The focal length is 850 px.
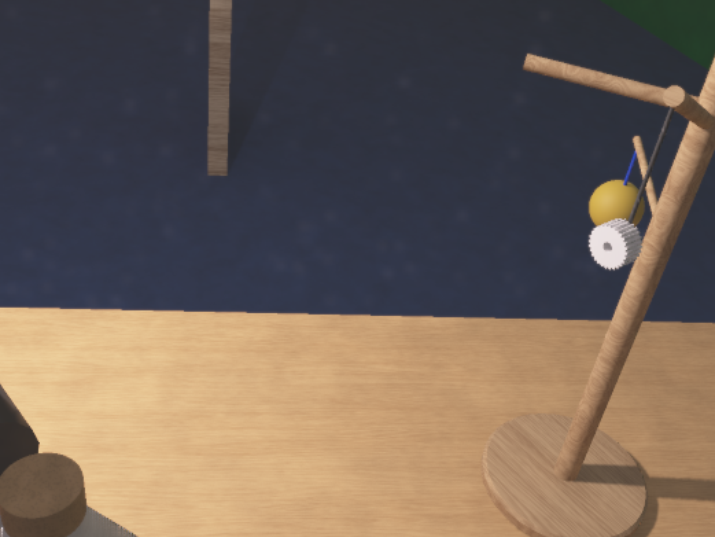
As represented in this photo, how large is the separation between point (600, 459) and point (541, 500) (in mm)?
82

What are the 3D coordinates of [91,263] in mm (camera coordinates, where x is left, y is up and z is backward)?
(610, 12, -1955)

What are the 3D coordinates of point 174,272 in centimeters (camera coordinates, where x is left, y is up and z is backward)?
(42.0, -1.0, -196.3)

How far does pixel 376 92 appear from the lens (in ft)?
9.456

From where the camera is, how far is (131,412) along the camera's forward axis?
75.3 cm

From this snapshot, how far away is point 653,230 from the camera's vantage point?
22.92 inches

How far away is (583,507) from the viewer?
0.708 metres

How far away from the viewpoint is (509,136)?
8.977 feet

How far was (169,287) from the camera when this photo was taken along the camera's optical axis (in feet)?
6.286

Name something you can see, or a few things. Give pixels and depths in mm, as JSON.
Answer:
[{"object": "gear", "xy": [615, 243], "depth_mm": 461}, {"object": "ball", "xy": [615, 202], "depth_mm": 660}]

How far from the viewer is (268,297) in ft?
6.332

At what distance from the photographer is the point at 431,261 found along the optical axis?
2.121 m
